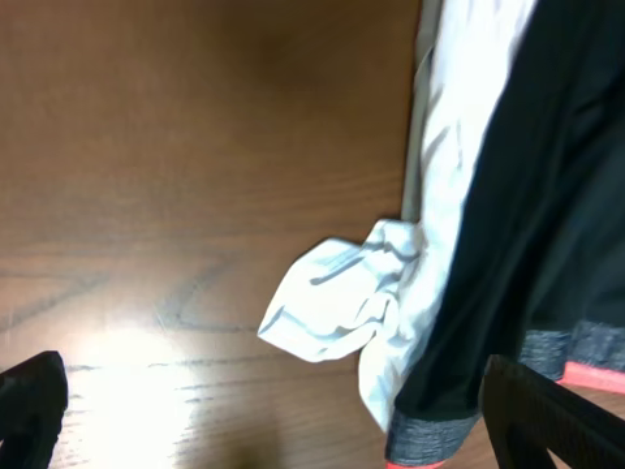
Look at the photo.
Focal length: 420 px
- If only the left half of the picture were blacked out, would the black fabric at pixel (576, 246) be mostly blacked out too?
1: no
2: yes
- 1
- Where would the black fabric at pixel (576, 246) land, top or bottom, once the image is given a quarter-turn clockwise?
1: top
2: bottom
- 2
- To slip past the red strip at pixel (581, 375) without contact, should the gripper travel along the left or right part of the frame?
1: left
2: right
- 1
